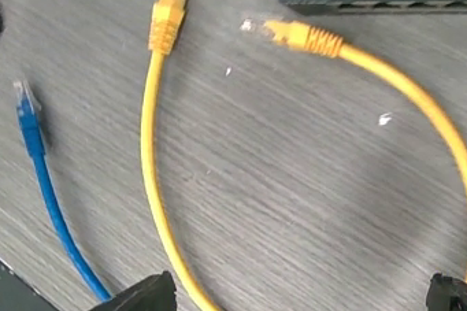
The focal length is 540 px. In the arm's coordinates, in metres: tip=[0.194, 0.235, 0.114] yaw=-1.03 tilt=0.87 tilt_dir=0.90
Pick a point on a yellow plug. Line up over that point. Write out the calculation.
Yellow plug: at (167, 14)
Where the gripper would land: (388, 250)
Gap right in the picture ≈ -0.103 m
Gap up in the picture ≈ 0.108 m
Picture right, in the arm's axes = (cos(yaw), sin(yaw)) = (cos(-1.03), sin(-1.03)) = (0.515, -0.857)
Picture up, in the arm's axes = (-sin(yaw), cos(yaw)) = (0.857, 0.515)
Move = gap right * picture right + gap up * picture up = -0.103 * (0.515, -0.857) + 0.108 * (0.857, 0.515) = (0.040, 0.144) m
Goal = tip + move = (0.194, 0.235) + (0.040, 0.144) = (0.234, 0.379) m
Length of the move = sqrt(0.040^2 + 0.144^2) = 0.149 m
Lined up before moving (within 0.02 m)? 0.149 >= 0.02, so no
